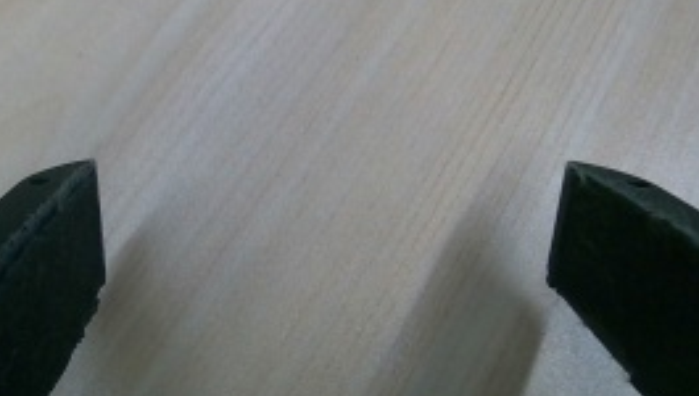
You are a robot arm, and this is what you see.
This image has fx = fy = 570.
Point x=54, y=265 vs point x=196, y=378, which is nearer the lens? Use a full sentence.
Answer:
Of point x=196, y=378 and point x=54, y=265, the one nearer the lens is point x=54, y=265.
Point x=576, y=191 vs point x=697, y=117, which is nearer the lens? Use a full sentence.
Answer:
Of point x=697, y=117 and point x=576, y=191, the one nearer the lens is point x=576, y=191.
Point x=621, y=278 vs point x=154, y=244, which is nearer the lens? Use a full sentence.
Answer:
Of point x=154, y=244 and point x=621, y=278, the one nearer the lens is point x=621, y=278.
